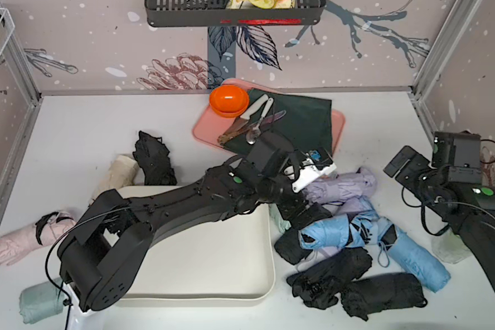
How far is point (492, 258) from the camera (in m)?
0.508
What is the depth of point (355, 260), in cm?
83.8
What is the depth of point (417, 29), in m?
1.153
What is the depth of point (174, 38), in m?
1.154
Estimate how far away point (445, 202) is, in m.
0.580
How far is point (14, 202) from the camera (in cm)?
100.6
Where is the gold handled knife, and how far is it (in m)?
(243, 119), 1.156 m
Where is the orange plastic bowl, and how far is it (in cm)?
(226, 100), 115.2 cm
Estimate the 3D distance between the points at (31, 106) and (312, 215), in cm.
93.8
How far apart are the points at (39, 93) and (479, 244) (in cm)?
117.1
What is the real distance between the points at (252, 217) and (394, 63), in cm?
67.6
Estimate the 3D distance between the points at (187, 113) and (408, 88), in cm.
69.9
